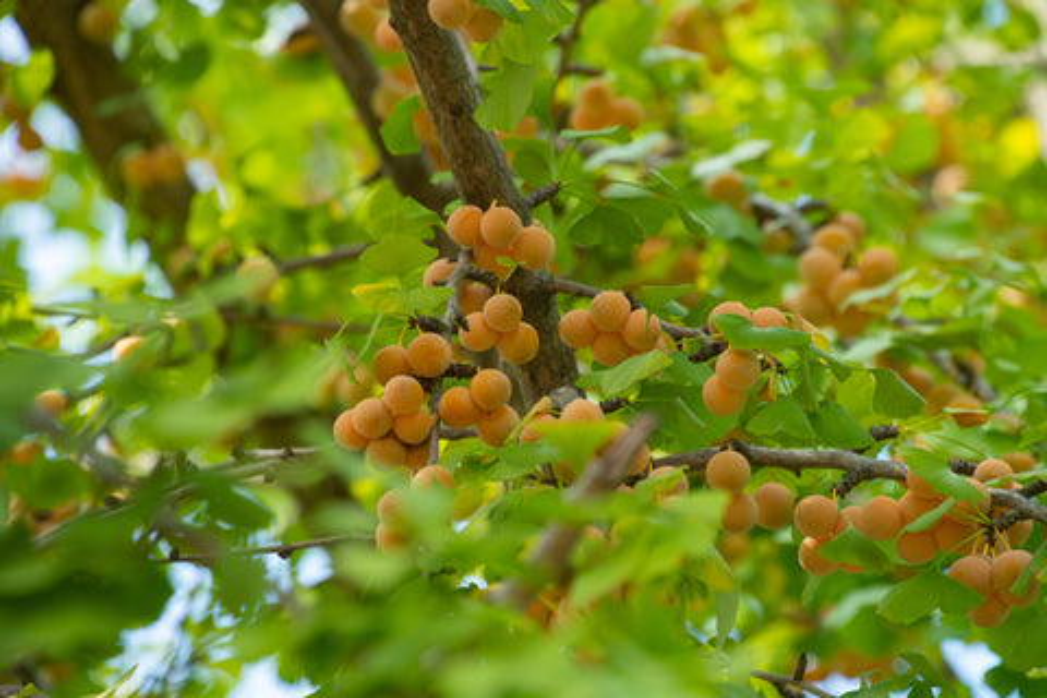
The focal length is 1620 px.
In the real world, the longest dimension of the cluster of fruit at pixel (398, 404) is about 81 mm.
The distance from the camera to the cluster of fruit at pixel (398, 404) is 916 mm.
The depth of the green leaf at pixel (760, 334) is 919 mm.
